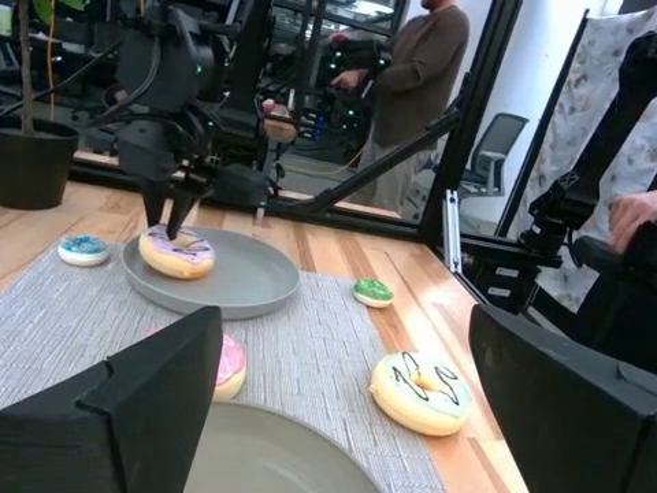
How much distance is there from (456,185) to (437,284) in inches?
8.52

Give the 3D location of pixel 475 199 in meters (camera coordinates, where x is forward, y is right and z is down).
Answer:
(3.701, 1.203, -0.387)

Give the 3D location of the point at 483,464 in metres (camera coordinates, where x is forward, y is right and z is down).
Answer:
(0.333, 0.116, 0.164)

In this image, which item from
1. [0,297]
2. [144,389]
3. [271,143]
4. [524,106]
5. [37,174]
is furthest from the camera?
[524,106]

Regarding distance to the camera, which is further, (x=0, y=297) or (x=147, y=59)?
(x=0, y=297)

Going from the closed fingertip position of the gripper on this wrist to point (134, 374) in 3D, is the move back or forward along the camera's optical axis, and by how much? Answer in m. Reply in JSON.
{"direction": "back", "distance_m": 0.041}

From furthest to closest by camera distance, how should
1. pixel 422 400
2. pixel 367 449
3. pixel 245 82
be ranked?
pixel 245 82 > pixel 422 400 > pixel 367 449

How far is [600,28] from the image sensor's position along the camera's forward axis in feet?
7.870

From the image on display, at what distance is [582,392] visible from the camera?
69 mm

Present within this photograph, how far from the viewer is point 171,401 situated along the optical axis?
0.077 m

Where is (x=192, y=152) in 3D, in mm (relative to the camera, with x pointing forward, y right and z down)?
(413, -129, -88)

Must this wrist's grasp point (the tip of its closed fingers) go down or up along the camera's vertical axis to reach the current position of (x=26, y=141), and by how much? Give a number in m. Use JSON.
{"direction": "up", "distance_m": 0.146}

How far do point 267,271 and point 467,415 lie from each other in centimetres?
28.0

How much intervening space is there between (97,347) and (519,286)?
78.6cm

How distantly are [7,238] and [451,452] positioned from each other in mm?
495

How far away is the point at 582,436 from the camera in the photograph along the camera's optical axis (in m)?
0.070

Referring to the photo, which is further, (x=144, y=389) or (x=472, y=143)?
(x=472, y=143)

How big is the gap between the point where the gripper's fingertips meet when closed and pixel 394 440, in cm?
26.1

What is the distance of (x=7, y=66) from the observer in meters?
3.804

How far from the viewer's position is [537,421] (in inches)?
3.20

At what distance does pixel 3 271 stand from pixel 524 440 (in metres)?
0.478

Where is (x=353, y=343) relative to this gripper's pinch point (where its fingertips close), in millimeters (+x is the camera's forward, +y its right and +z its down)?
(336, 19, 76)

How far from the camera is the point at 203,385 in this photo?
0.091m

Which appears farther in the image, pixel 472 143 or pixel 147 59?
pixel 472 143

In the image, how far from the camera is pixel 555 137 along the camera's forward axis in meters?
2.658

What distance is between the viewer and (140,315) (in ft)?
1.316

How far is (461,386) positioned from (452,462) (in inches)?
2.60
